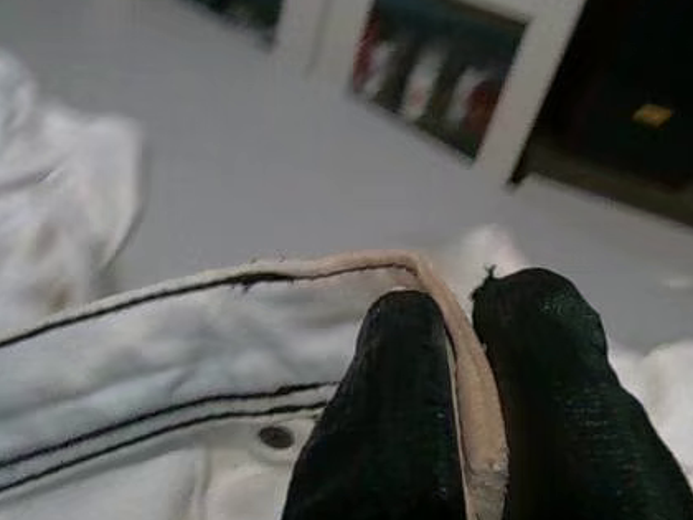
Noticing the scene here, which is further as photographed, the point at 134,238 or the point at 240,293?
the point at 134,238

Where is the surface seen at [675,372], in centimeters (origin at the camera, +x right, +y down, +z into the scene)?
(20.8, 7.2, 40.8)

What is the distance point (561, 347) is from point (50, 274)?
0.27 meters

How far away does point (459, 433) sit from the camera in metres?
0.07

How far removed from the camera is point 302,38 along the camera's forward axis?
42.95 inches

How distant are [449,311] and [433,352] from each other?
0.71 inches

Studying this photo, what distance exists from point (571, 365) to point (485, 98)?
1117 mm

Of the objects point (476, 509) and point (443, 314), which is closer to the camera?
point (476, 509)

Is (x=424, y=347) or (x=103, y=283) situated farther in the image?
(x=103, y=283)

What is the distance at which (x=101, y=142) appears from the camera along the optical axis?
1.598 feet

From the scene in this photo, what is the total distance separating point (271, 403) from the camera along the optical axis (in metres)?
0.13

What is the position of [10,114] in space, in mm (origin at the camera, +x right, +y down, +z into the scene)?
(-225, -98, 466)

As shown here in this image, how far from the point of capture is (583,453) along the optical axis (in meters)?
0.06

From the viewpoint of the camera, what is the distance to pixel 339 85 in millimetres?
1121

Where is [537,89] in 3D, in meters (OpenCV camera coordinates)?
(0.311, -0.278, 1.065)

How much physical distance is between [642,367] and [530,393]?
367mm

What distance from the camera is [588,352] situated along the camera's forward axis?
0.245 feet

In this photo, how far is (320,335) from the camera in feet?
0.37

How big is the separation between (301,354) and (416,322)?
3.8 cm

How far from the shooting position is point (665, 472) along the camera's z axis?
0.194ft

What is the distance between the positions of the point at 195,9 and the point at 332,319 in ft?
2.97

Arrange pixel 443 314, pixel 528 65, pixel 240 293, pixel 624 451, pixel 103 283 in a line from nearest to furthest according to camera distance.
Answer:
pixel 624 451
pixel 443 314
pixel 240 293
pixel 103 283
pixel 528 65

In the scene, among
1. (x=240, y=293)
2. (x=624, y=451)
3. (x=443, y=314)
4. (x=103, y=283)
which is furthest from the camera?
(x=103, y=283)
